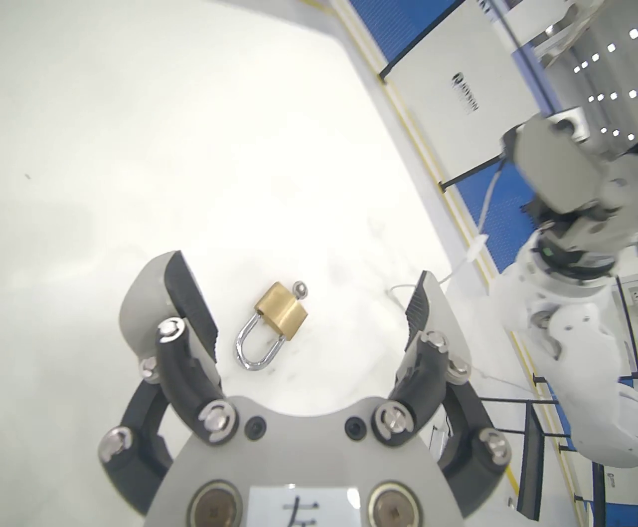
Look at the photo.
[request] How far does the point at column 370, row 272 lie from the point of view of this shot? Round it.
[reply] 34 centimeters.
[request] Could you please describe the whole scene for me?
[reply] A grey and black two-fingered gripper is seen from above, reaching over a white surface with a small brass-coloured padlock on it. On the right there is another robot arm in white and grey, with blue and white panels in the background.
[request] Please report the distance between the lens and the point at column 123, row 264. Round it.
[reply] 16 centimeters.
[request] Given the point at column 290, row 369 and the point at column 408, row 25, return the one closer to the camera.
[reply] The point at column 290, row 369.
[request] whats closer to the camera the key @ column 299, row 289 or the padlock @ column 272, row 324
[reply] The padlock.
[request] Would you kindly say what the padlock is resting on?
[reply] The padlock is resting on a white tabletop.
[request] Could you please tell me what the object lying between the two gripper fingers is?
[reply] A brass padlock
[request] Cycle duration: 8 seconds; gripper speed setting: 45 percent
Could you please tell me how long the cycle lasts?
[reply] The cycle lasts 8 seconds.
